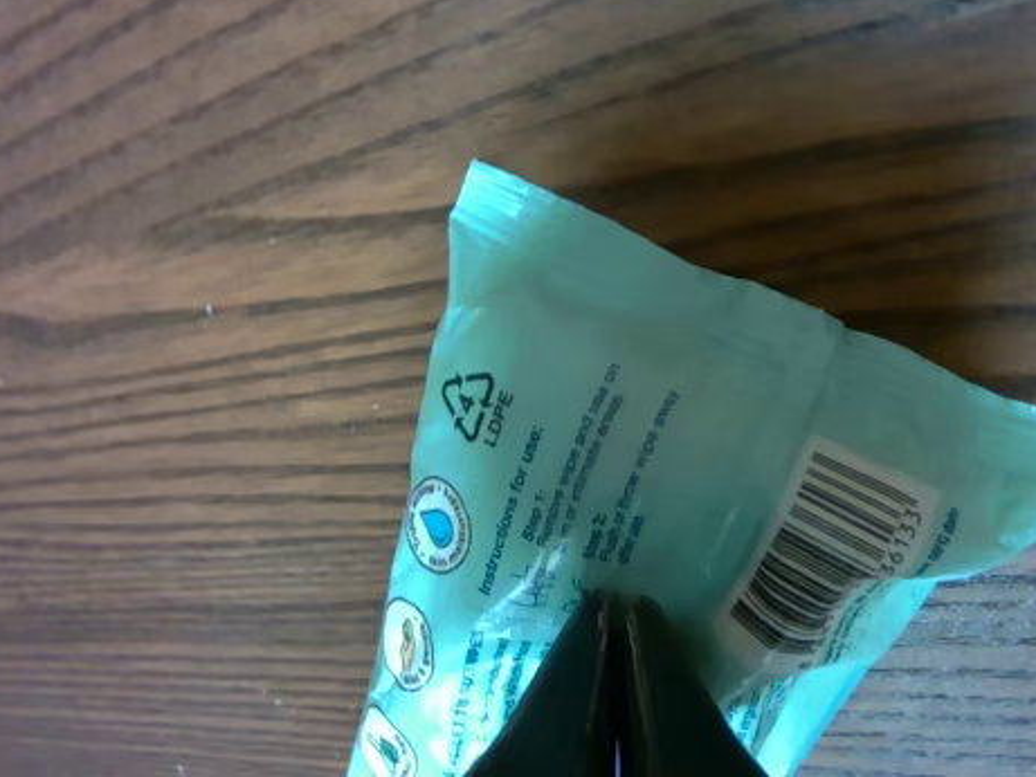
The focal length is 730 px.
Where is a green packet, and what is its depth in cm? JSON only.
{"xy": [691, 450], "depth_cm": 9.0}
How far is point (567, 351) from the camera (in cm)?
9.2
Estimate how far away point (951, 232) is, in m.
0.090
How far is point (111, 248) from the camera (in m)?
0.124
